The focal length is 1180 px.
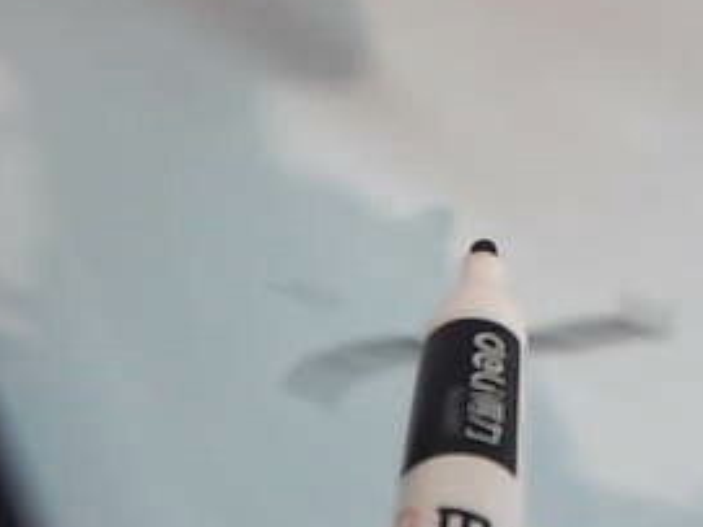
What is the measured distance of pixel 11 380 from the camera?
1.254 ft

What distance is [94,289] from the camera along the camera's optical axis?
34.5 centimetres

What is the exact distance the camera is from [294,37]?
36.1 cm

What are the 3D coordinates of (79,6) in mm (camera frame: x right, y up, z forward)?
(-75, 72, 348)

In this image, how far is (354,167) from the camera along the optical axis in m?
0.367

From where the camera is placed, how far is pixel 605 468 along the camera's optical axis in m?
0.397

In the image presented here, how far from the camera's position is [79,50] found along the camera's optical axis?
34.9 cm

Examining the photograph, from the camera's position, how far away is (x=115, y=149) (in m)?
0.351

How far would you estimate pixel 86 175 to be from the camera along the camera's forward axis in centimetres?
34.7

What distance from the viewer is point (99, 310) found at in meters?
0.346
